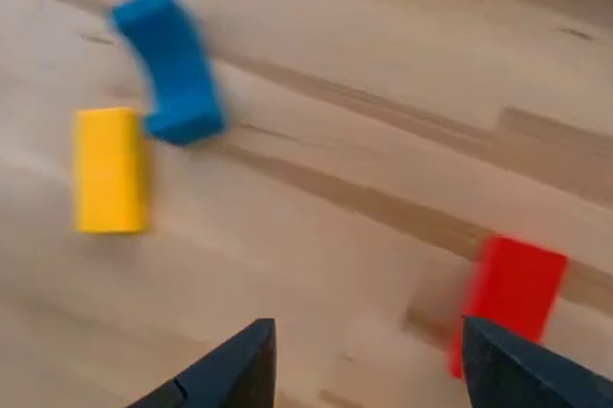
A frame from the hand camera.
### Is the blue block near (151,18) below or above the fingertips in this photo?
Above.

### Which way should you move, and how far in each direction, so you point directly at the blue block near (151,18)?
Left: 9.3 cm, up: 8.1 cm.

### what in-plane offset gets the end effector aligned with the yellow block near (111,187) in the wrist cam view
Left: 11.9 cm, up: 0.4 cm.

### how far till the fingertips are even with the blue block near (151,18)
14.5 cm.

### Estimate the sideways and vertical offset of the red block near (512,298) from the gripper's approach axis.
Right: 6.3 cm, down: 2.9 cm.

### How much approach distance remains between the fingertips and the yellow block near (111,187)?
13.6 cm.

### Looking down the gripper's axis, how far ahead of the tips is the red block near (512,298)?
7.9 cm.

